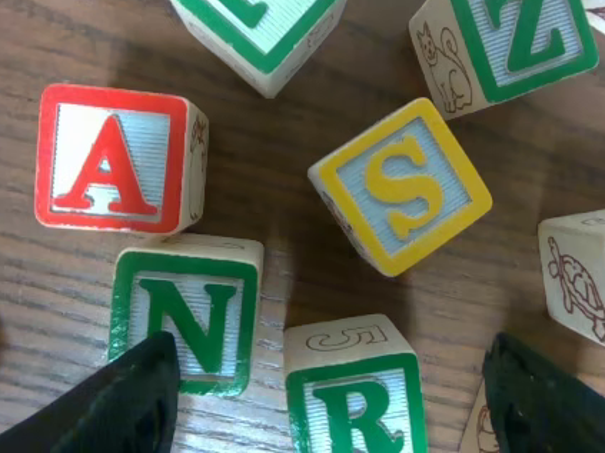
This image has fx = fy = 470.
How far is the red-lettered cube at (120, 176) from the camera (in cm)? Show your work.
Actual span: about 2.9 cm
Edges: (117, 231), (126, 91)
Apparent span = sqrt((126 - 117)^2 + (231 - 91)^2) = 140 px
Distance = focal length * actual span / apparent span = 470 * 2.9 / 140 = 9.7 cm
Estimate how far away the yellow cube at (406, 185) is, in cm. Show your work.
Actual span: about 3.1 cm
Edges: (344, 227), (460, 150)
Apparent span = sqrt((460 - 344)^2 + (227 - 150)^2) = 139 px
Distance = focal length * actual span / apparent span = 470 * 3.1 / 139 = 10.5 cm
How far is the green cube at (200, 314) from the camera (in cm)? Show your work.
Actual span: about 3.0 cm
Edges: (111, 305), (256, 320)
Apparent span = sqrt((256 - 111)^2 + (320 - 305)^2) = 146 px
Distance = focal length * actual span / apparent span = 470 * 3.0 / 146 = 9.7 cm
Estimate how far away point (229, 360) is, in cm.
9.9
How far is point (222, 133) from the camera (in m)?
0.13
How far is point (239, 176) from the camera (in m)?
0.13
